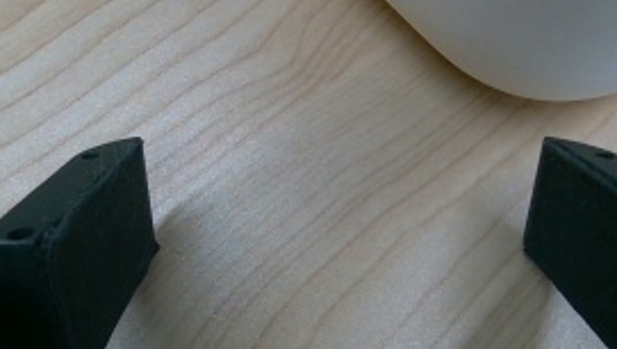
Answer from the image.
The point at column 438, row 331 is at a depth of 4.4 inches.
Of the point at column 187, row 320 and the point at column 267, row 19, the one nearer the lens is the point at column 187, row 320.
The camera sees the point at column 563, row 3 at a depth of 3.4 inches.
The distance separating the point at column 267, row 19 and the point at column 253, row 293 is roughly 3.1 inches.
